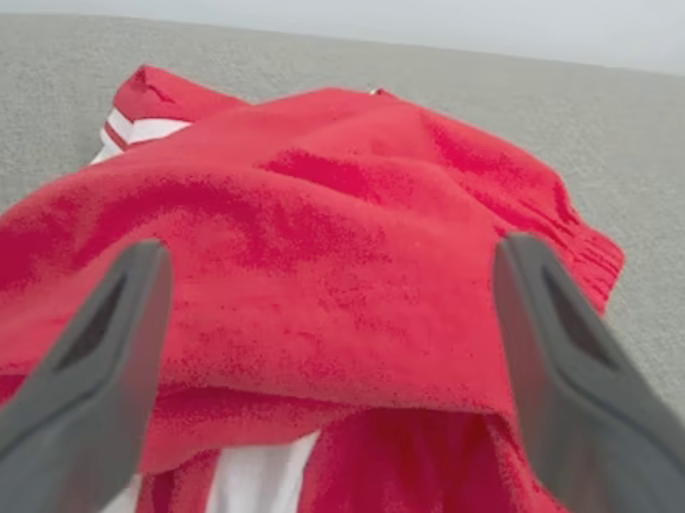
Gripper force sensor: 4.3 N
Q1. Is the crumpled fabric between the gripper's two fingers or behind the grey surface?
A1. Between

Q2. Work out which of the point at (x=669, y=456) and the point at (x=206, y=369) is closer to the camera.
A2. the point at (x=669, y=456)

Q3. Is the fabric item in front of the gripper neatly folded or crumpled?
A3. It is crumpled, with loose folds and wrinkles.

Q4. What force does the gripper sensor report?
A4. The gripper force sensor reads 4.3 N.

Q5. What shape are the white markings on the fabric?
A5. Long stripes

